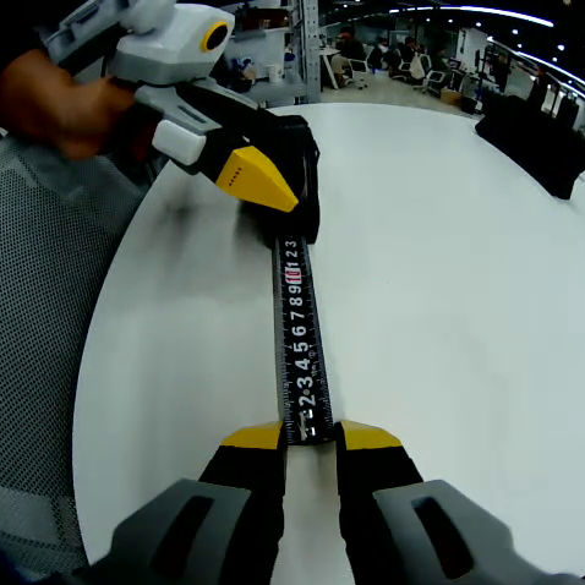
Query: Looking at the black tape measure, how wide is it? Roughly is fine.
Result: 0.02 meters
